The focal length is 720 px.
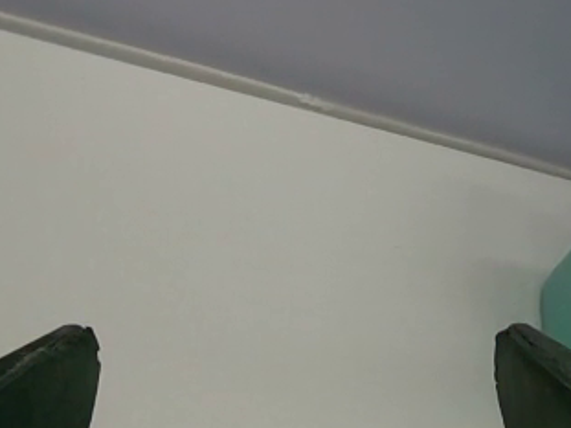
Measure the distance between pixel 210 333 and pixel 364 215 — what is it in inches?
9.64

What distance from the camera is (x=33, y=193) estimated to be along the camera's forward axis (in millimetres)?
567

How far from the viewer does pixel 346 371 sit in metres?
0.57

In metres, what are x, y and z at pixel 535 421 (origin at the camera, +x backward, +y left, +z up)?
(-0.123, -0.044, -0.037)

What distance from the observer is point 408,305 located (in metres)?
0.66

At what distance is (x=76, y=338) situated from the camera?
14.1 cm

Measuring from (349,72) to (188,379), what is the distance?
18.55 inches

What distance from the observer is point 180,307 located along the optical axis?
0.55 meters

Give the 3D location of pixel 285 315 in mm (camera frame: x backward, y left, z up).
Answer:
(-586, 0, -83)

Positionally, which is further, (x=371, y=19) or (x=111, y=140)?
(x=371, y=19)

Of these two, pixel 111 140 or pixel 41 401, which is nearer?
pixel 41 401

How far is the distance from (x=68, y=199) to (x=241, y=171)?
176 mm

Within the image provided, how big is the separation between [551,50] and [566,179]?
205 mm

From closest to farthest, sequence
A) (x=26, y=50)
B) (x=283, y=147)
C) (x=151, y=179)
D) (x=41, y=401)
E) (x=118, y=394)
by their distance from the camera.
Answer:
(x=41, y=401) < (x=118, y=394) < (x=151, y=179) < (x=26, y=50) < (x=283, y=147)

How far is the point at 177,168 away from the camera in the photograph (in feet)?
2.16

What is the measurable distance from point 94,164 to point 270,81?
0.954 feet

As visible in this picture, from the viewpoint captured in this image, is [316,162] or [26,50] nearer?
[26,50]

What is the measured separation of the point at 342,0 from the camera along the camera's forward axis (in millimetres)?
783

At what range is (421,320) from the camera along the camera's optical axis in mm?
653

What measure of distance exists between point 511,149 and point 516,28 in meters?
0.19

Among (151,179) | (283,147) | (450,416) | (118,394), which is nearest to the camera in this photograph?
(118,394)

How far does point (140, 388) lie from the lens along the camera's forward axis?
0.48m

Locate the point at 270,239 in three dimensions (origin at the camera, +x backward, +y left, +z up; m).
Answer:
(-0.642, 0.012, -0.023)
